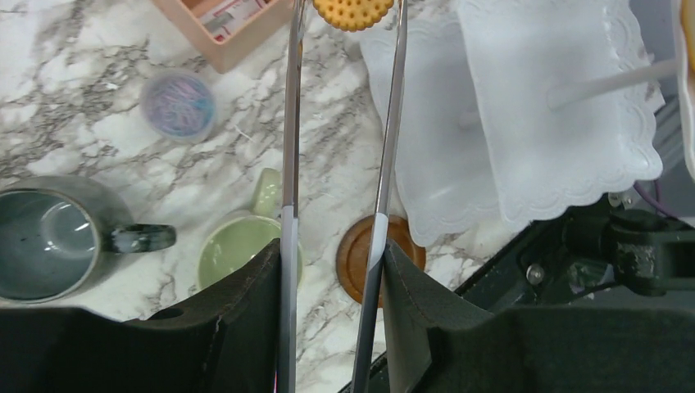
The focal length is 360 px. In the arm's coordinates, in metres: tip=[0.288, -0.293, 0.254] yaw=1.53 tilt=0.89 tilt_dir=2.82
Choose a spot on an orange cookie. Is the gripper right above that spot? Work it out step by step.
Orange cookie: pixel (351, 15)
Spot straight below the gripper: (278, 217)
Error right in the picture ≈ 0.020 m
Error up in the picture ≈ 0.115 m
Picture right, in the arm's axes = (cos(yaw), sin(yaw)) = (cos(1.53), sin(1.53)) = (0.041, 0.999)
Picture up, in the arm's axes = (-sin(yaw), cos(yaw)) = (-0.999, 0.041)
Move = error right × picture right + error up × picture up = 0.020 × (0.041, 0.999) + 0.115 × (-0.999, 0.041) = (-0.114, 0.025) m
Goal = tip + move = (0.288, -0.293) + (-0.114, 0.025) = (0.174, -0.268) m
Length of the move = √((-0.114)² + 0.025²) = 0.117 m
Lined up (within 0.02 m)? 0.117 ≥ 0.02, so no
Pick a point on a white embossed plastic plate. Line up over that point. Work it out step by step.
White embossed plastic plate: pixel (573, 153)
Spot straight below the gripper: (278, 217)
Error right in the picture ≈ 0.258 m
Error up in the picture ≈ 0.057 m
Picture right, in the arm's axes = (cos(yaw), sin(yaw)) = (cos(1.53), sin(1.53)) = (0.041, 0.999)
Picture up, in the arm's axes = (-sin(yaw), cos(yaw)) = (-0.999, 0.041)
Move = error right × picture right + error up × picture up = 0.258 × (0.041, 0.999) + 0.057 × (-0.999, 0.041) = (-0.046, 0.260) m
Goal = tip + move = (0.288, -0.293) + (-0.046, 0.260) = (0.242, -0.033) m
Length of the move = √((-0.046)² + 0.260²) = 0.264 m
Lined up before the move (within 0.02 m)? 0.264 ≥ 0.02, so no
